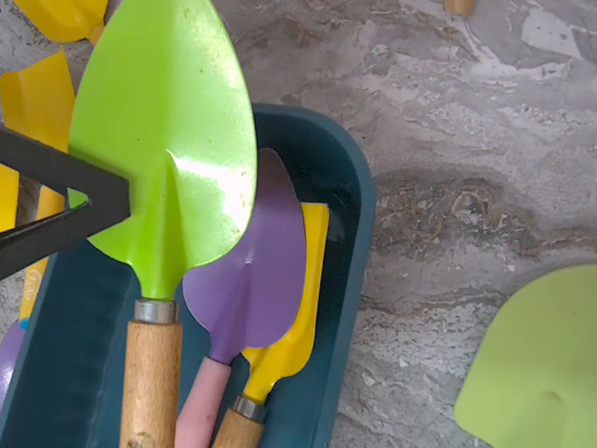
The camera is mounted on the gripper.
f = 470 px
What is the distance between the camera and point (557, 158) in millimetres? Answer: 266
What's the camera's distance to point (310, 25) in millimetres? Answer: 328
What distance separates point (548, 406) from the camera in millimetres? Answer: 229
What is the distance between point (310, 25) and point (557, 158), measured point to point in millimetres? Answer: 166
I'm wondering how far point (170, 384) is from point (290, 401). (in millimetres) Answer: 94
